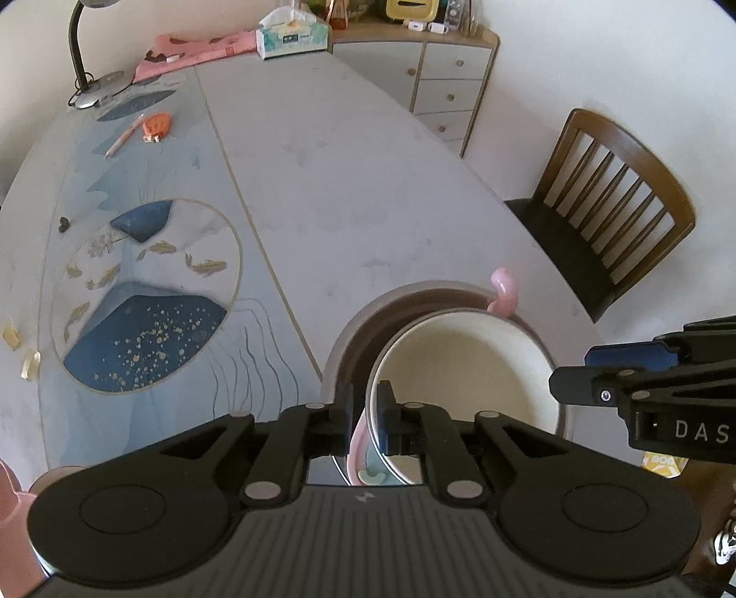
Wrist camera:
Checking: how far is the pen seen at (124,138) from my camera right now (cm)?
45.1
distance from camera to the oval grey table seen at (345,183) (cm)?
41.1
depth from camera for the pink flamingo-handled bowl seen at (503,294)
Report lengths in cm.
23.3
